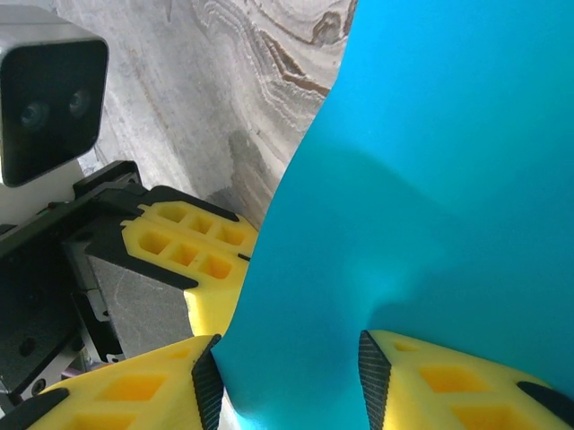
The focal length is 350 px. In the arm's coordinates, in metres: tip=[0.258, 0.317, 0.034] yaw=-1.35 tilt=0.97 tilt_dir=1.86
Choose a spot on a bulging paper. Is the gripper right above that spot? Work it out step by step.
Bulging paper: pixel (430, 180)
Going straight down, the gripper lands at: (292, 347)
Offset right in the image ≈ 0.018 m
Offset up in the image ≈ 0.049 m
Image right, in the arm's axes = (cos(yaw), sin(yaw)) = (cos(-1.35), sin(-1.35)) = (0.219, -0.976)
Image up, in the arm's axes = (-sin(yaw), cos(yaw)) = (0.976, 0.219)
Move = offset right × image right + offset up × image up = 0.018 × (0.219, -0.976) + 0.049 × (0.976, 0.219) = (0.052, -0.007) m
Target = tip + move = (0.258, 0.317) + (0.052, -0.007) = (0.310, 0.310) m
Length of the move = √(0.052² + (-0.007)²) = 0.052 m
Lined up (within 0.02 m)? 0.052 ≥ 0.02, so no
